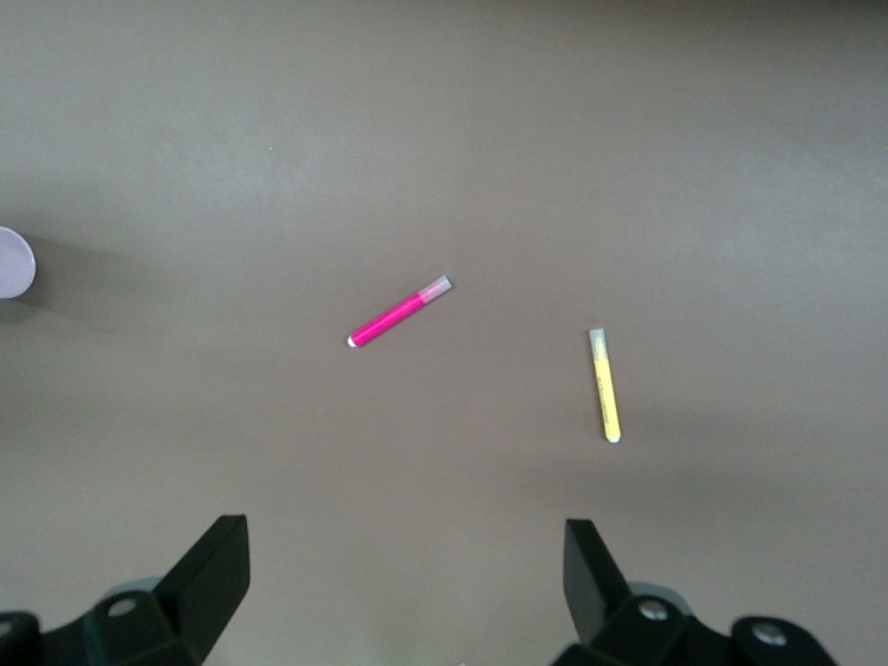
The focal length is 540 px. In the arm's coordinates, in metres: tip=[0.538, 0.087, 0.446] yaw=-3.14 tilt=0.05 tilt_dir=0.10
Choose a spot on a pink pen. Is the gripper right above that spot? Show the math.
Pink pen: pixel (423, 297)
Spot straight below the gripper: (452, 339)
Error right in the image ≈ -0.031 m
Error up in the image ≈ 0.048 m
Image right, in the arm's axes = (cos(yaw), sin(yaw)) = (cos(-3.14), sin(-3.14)) = (-1.000, -0.002)
Image up, in the arm's axes = (-sin(yaw), cos(yaw)) = (0.002, -1.000)
Move = error right × image right + error up × image up = -0.031 × (-1.000, -0.002) + 0.048 × (0.002, -1.000) = (0.031, -0.048) m
New position = tip + move = (0.538, 0.087) + (0.031, -0.048) = (0.569, 0.039) m
Distance to move = √(0.031² + (-0.048)²) = 0.057 m
Lined up (within 0.02 m)? 0.057 ≥ 0.02, so no
